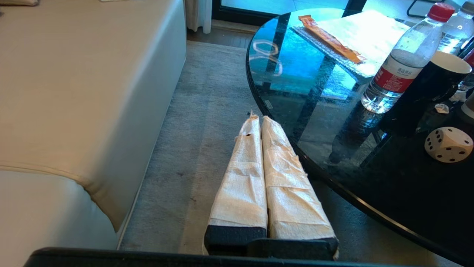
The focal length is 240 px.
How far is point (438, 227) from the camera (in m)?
0.362
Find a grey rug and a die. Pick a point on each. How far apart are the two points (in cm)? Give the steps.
Grey rug: pixel (213, 102), depth ~ 114.1 cm
Die: pixel (448, 142), depth ~ 42.3 cm
Gap in the image plane ~ 51.9 cm
Depth gap = 114.1 - 42.3 = 71.8 cm
Distance = sqrt(gap in the image plane**2 + depth gap**2) = sqrt(51.9**2 + 71.8**2) = 88.6 cm
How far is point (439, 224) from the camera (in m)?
0.365
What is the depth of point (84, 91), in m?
0.467
